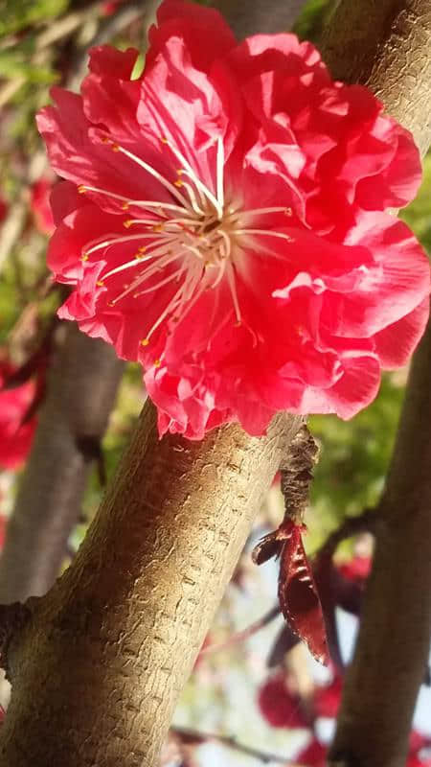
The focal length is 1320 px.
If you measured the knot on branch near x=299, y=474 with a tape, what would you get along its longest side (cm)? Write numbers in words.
one centimetre
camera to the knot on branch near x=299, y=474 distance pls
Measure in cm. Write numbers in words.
sixteen centimetres
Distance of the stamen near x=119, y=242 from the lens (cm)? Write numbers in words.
fifteen centimetres
